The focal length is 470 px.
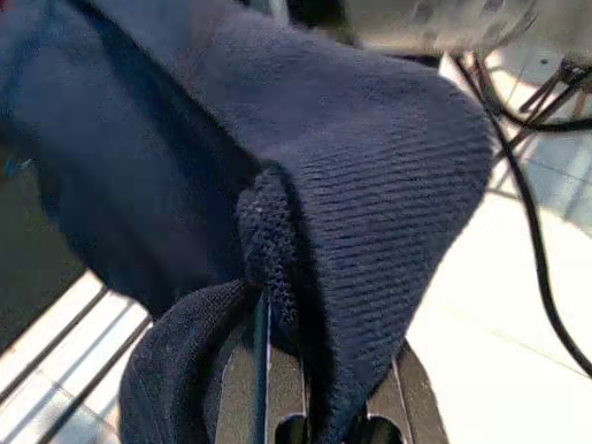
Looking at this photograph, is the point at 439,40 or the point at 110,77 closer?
the point at 110,77

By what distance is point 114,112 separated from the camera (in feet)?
0.513

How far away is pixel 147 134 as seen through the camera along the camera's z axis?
0.146 metres

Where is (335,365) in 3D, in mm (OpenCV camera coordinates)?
(5, 20, 65)

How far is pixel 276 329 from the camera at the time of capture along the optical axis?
71mm

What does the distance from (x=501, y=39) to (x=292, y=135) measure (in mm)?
171

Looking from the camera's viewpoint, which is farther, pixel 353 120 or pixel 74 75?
pixel 74 75

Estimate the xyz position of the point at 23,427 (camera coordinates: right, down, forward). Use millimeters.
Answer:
(-473, 356, 801)

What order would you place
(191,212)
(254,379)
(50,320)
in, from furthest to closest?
(50,320) → (191,212) → (254,379)

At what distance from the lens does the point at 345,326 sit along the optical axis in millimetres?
65

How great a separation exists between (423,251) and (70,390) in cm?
93.3

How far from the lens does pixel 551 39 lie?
207 mm

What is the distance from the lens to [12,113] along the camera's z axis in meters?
0.189

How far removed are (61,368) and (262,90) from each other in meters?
0.922

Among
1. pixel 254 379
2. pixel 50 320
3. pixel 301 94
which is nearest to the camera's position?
pixel 254 379

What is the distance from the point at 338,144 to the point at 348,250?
1.9cm

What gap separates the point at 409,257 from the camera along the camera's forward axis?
67 millimetres

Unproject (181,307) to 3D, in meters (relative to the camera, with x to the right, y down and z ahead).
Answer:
(-0.026, 0.019, 0.105)

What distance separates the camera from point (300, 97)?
9.5cm

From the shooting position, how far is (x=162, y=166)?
0.141 metres

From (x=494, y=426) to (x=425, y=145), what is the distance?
930 mm

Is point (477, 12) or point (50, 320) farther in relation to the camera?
point (50, 320)
